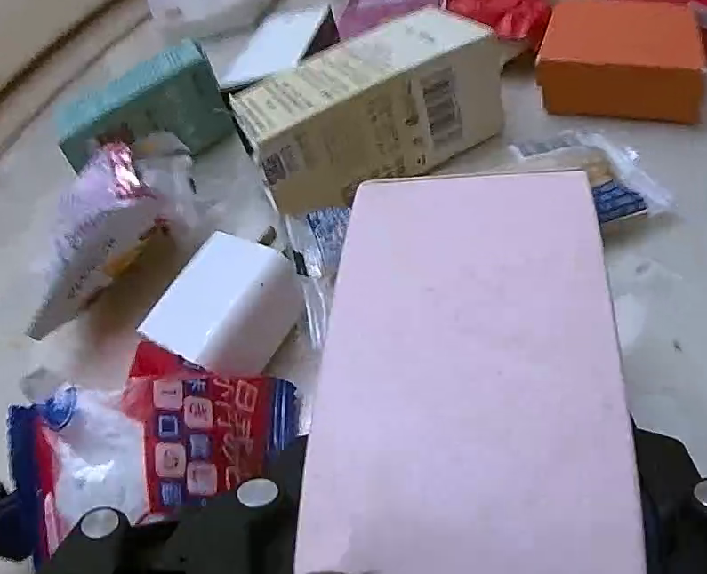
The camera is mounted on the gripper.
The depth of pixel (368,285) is 85 mm.
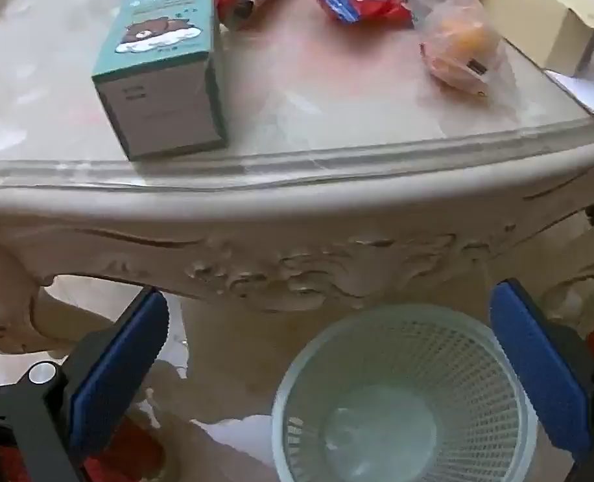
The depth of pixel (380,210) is 164 mm.
